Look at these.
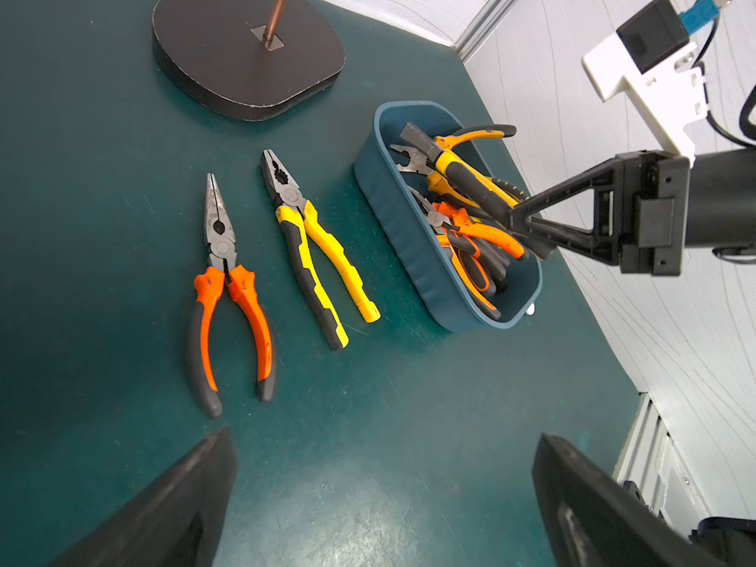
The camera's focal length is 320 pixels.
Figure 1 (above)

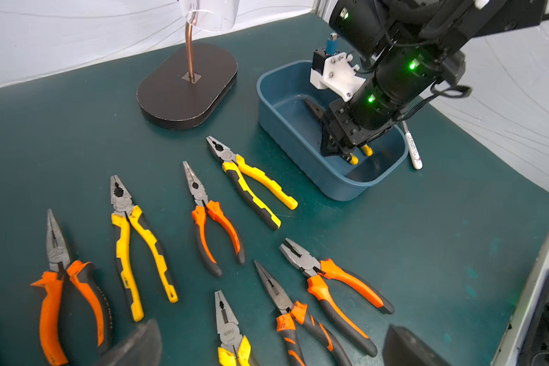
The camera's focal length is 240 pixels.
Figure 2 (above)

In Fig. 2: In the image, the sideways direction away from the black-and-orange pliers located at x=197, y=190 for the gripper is right.
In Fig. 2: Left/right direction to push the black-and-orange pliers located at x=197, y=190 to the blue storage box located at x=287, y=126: right.
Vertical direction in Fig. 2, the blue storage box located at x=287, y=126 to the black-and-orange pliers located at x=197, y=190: down.
